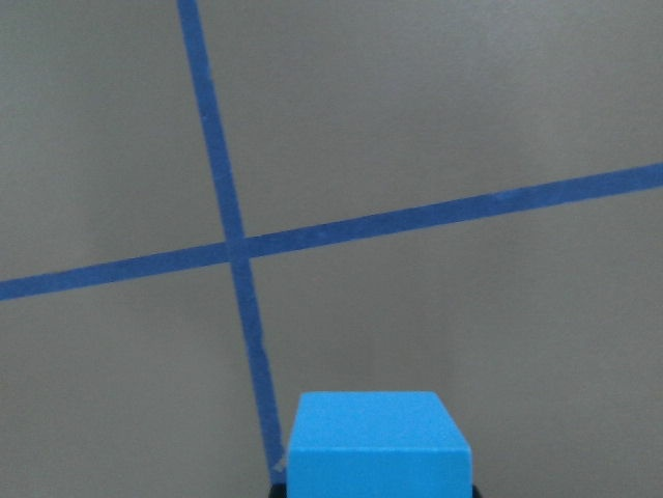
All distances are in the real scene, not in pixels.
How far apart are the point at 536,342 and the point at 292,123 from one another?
0.488ft

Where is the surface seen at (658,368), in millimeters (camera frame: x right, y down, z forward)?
(140, 52, 204)

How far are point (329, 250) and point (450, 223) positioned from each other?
0.185 ft

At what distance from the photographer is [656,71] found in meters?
0.202

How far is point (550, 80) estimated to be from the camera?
0.683 ft

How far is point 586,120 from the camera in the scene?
20.6cm

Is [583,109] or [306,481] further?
[583,109]

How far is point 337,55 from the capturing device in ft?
0.727

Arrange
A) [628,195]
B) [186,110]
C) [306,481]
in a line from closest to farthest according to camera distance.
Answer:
[306,481] → [628,195] → [186,110]

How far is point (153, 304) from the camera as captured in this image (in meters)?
0.238

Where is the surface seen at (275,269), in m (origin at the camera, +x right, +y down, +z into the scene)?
(-0.027, 0.010, 0.228)

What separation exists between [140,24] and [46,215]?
0.108m

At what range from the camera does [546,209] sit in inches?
8.25

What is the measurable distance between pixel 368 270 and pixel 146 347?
0.117 metres

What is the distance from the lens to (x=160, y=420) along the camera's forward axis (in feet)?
0.782

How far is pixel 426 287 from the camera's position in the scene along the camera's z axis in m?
0.218

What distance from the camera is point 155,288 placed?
0.238 metres

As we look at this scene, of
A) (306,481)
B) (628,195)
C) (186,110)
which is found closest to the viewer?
(306,481)

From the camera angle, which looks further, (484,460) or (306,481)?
(484,460)

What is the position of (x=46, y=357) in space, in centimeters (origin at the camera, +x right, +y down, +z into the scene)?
(-14.8, 5.7, 24.7)

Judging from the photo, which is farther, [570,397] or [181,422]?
[181,422]

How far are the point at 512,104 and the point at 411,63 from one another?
48 mm

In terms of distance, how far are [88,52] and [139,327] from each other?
0.462ft
